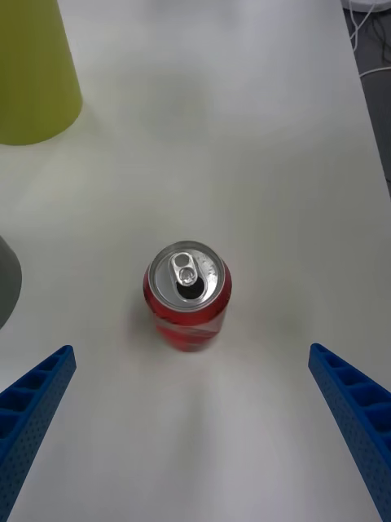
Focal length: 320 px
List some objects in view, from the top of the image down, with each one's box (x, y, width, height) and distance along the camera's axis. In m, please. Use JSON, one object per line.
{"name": "yellow-green cylinder", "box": [0, 0, 82, 145], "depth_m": 0.407}
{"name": "red soda can", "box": [143, 241, 89, 111], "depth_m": 0.227}

